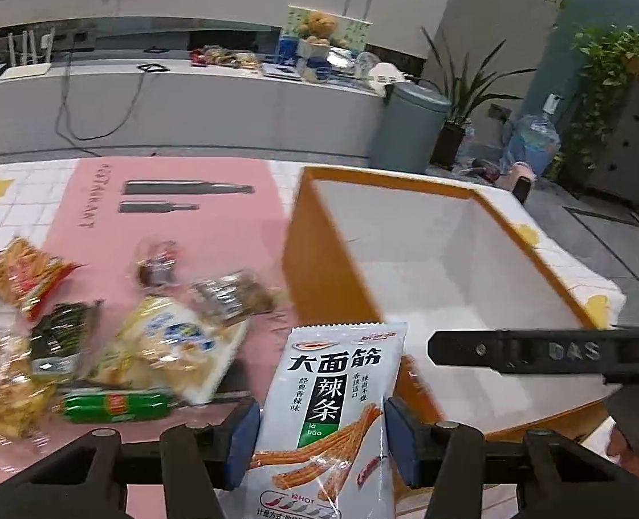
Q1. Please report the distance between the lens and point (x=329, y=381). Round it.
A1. about 0.15m

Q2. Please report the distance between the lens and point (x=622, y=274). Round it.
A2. about 1.69m

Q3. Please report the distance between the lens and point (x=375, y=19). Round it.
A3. about 1.66m

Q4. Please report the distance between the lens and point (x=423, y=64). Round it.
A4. about 1.87m

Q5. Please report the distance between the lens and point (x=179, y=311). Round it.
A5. about 0.32m

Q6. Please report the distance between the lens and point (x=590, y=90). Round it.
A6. about 2.04m

